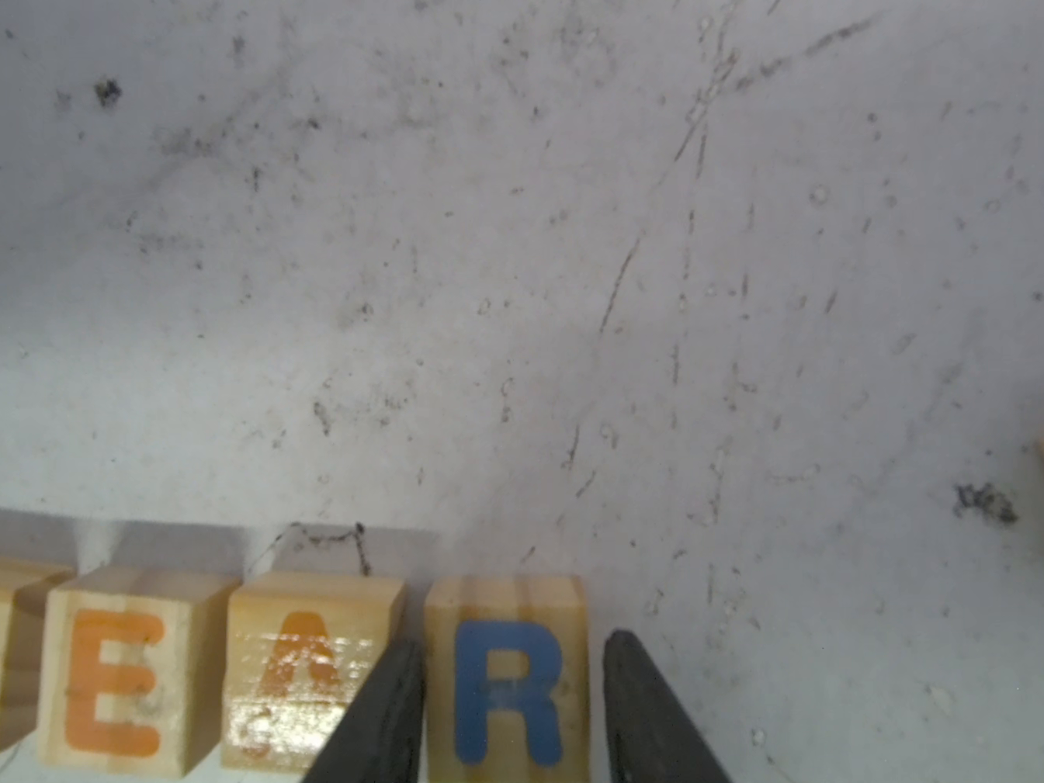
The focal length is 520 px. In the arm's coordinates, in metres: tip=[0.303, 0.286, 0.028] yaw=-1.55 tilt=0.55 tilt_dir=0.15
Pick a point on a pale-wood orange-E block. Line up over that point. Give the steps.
Pale-wood orange-E block: pixel (136, 624)
Going straight down, the gripper lands at: (510, 666)
Gap right in the image ≈ -0.070 m
Gap up in the image ≈ 0.005 m
Image right, in the arm's axes = (cos(yaw), sin(yaw)) = (cos(-1.55), sin(-1.55)) = (0.021, -1.000)
Image up, in the arm's axes = (-sin(yaw), cos(yaw)) = (1.000, 0.021)
Move = gap right × image right + gap up × image up = -0.070 × (0.021, -1.000) + 0.005 × (1.000, 0.021) = (0.004, 0.070) m
Target = tip + move = (0.303, 0.286) + (0.004, 0.070) = (0.307, 0.356) m
Distance to move = √(0.004² + 0.070²) = 0.070 m
Lined up already (within 0.02 m)? 0.070 ≥ 0.02, so no
